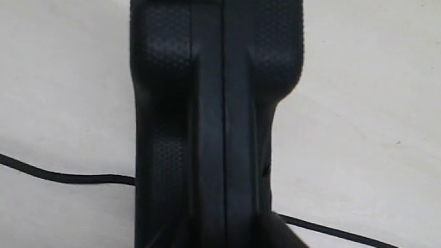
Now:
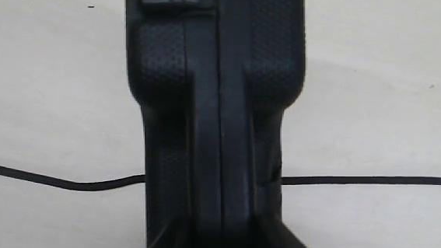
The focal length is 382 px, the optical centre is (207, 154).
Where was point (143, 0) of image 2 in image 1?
moved
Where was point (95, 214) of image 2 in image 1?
[60, 209]
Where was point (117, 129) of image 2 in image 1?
[101, 120]
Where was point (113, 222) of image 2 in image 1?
[79, 222]
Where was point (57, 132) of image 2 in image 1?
[31, 111]
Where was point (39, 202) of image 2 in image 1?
out of view
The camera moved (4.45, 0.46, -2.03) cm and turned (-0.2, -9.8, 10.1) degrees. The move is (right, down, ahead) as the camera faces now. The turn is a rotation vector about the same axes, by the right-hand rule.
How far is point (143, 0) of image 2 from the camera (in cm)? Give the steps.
In image 1: it moved, so can't triangulate
Estimated depth: about 11.6 cm
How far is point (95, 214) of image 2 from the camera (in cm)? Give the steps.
In image 1: (60, 209)
Lens distortion: small
Corrected for the turn = (60, 209) rotated by (0.2, 9.8, -10.1) degrees = (142, 223)
Disparity in x = 142 - 95 = 47 px
Pixels from centre = 142 - 207 = -65 px
Depth = (focal length * move right - pixels from centre * move ahead) / disparity = (382 * 4.45 - (-65) * (-2.03)) / 47 = (1699.9 - 131.95) / 47 = 1567.95 / 47 = 33.4 cm
